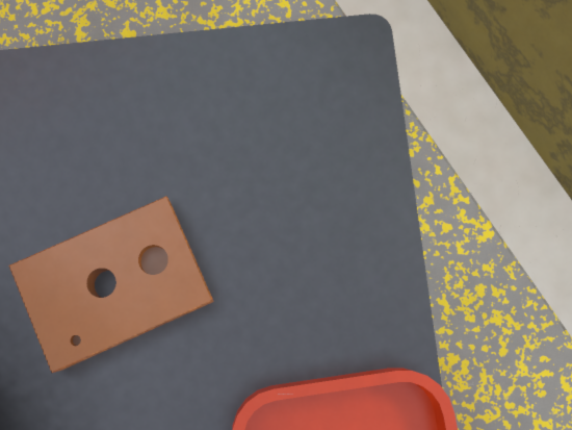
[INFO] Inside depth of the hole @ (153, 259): 11mm
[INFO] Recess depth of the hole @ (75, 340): 6mm
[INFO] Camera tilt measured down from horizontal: 82 deg
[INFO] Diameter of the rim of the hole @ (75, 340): 5mm
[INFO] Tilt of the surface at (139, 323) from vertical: 90 deg
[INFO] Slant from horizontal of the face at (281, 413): 0 deg
